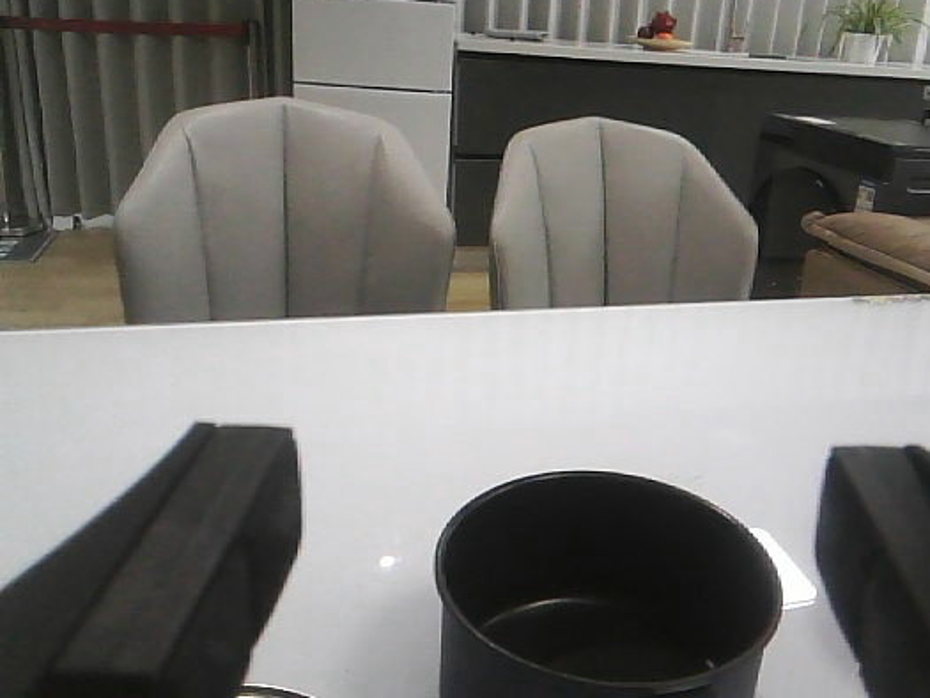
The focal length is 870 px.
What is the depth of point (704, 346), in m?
0.953
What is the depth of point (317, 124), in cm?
139.2
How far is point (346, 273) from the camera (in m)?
1.398
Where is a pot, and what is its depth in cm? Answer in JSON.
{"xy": [612, 603], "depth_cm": 52.0}
